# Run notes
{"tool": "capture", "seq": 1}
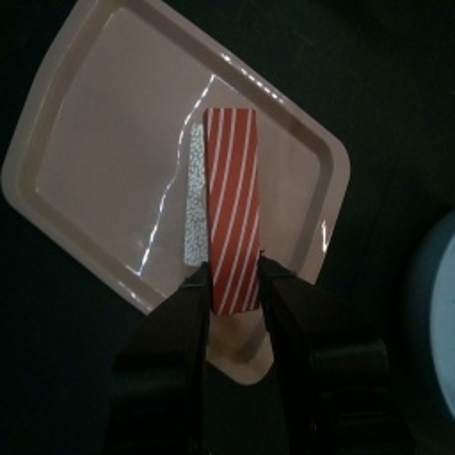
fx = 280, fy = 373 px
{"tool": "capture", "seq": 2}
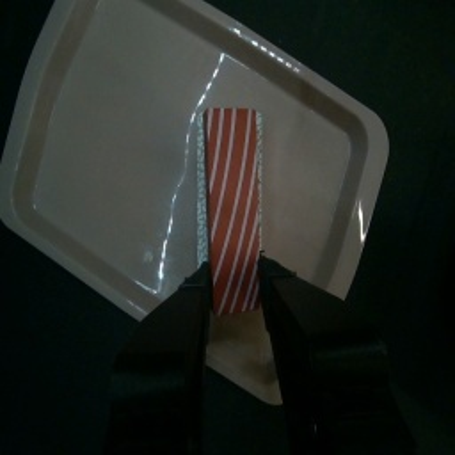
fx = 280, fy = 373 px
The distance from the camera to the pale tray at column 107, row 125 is 179 millimeters.
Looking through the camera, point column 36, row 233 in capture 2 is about 169 millimeters away.
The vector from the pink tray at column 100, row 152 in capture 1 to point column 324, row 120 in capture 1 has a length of 167 millimeters.
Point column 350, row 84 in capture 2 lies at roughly 177 millimeters from the camera.
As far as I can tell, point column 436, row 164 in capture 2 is 175 millimeters from the camera.
